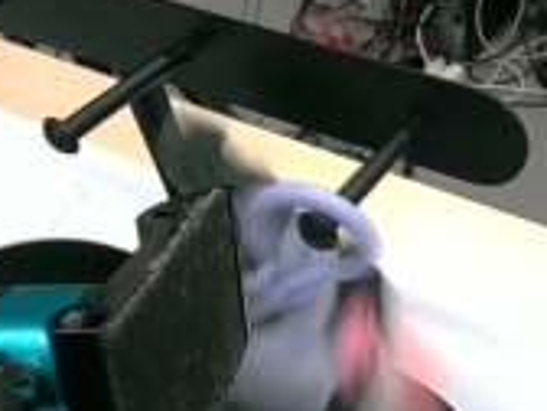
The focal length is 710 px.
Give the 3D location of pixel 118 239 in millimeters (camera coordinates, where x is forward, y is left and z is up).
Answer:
(411, 81, -20)

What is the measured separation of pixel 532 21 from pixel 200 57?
1.555 meters

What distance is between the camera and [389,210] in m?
0.413

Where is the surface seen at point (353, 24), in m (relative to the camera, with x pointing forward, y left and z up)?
(1.758, -0.199, 0.436)

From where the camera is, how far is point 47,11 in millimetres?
214

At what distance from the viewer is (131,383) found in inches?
3.06

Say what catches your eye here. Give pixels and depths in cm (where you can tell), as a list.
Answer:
- rack (232, 53): 19.1 cm
- keyring (304, 298)

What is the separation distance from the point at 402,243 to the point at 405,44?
129.9 cm

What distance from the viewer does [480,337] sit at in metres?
0.324

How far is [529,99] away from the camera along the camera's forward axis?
1429 millimetres

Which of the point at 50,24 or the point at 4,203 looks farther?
the point at 4,203

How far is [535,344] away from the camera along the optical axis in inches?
12.43

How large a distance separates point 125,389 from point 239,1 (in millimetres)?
1950

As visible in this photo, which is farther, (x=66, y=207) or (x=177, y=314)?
(x=66, y=207)

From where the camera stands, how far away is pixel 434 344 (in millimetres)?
327

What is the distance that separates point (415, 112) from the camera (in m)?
0.173

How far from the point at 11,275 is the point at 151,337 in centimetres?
31.9

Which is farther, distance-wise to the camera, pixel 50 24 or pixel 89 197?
pixel 89 197
